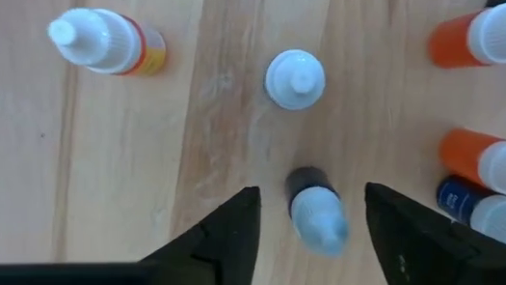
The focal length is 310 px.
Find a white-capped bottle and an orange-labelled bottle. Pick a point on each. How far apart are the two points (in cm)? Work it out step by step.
White-capped bottle: at (295, 78), depth ≈ 7.9 cm
Orange-labelled bottle: at (106, 42), depth ≈ 7.9 cm
Difference across the image ≈ 4.9 cm
Depth difference = 7.9 - 7.9 = 0.0 cm
Straight-line distance = √(difference across the image² + depth difference²) = √(4.9² + 0.0²) = 4.9 cm
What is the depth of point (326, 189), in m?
0.101
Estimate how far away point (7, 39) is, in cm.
11.1
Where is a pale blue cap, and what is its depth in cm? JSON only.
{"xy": [314, 213], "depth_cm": 8.8}
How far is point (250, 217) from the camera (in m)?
0.085
